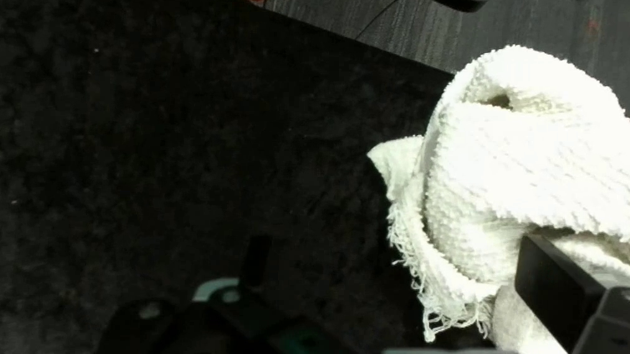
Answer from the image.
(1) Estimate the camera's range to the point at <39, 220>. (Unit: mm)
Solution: That's 203 mm.
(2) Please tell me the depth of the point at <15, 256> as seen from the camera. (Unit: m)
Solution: Maybe 0.197 m.
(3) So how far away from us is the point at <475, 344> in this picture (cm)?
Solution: Depth: 23.3 cm.
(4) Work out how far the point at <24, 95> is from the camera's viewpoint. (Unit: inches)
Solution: The point at <24, 95> sits about 8.6 in away.
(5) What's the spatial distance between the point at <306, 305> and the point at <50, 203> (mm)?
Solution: I get 128 mm.
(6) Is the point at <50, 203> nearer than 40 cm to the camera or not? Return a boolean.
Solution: true
